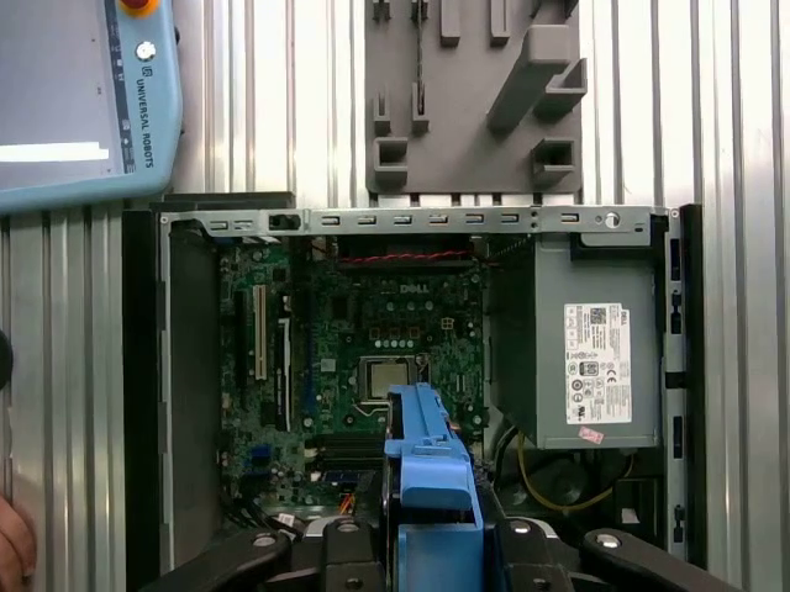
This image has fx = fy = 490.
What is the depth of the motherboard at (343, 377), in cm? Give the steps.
Physical span ~ 24.2 cm
Opposite edges: (221, 377), (483, 377)
Span in the image = 483 - 221 = 262 px
Depth = focal length * physical span / span in the image = 490 * 24.2 / 262 = 45.3 cm
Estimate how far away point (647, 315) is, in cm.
31.4
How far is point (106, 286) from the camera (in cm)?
46.7
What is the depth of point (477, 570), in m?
0.117
